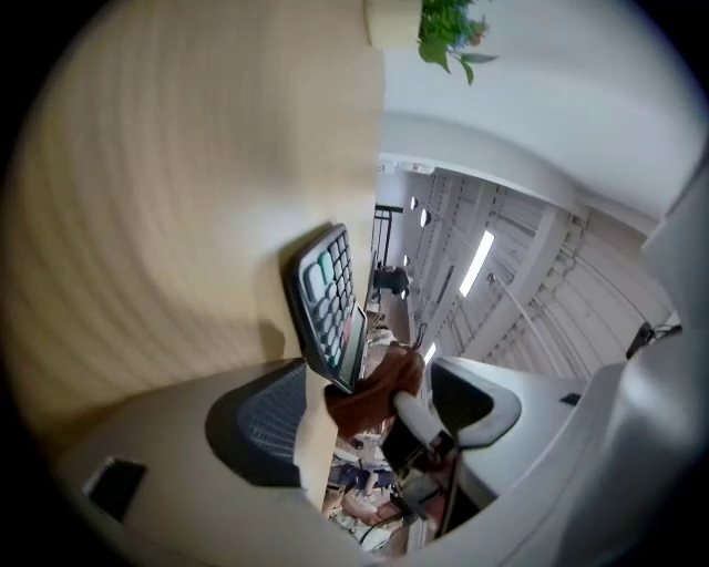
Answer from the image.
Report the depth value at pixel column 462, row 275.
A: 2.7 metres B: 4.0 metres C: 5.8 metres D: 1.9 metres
B
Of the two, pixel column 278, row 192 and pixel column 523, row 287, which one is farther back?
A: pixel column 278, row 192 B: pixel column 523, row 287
B
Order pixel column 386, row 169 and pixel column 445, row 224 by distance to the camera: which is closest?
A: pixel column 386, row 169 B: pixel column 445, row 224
A
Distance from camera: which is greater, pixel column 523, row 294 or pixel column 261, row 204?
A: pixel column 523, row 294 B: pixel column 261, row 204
A
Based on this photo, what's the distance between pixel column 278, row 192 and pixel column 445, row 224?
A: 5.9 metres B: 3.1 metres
A
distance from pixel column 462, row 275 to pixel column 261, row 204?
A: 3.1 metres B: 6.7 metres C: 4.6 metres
C
